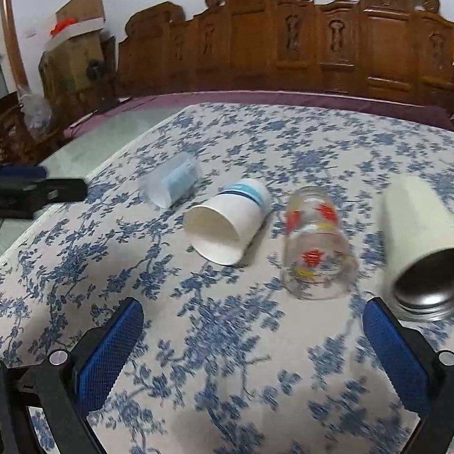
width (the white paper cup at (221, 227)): 5.9 centimetres.
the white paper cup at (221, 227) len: 9.9 centimetres.
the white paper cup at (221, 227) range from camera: 25.9 centimetres.
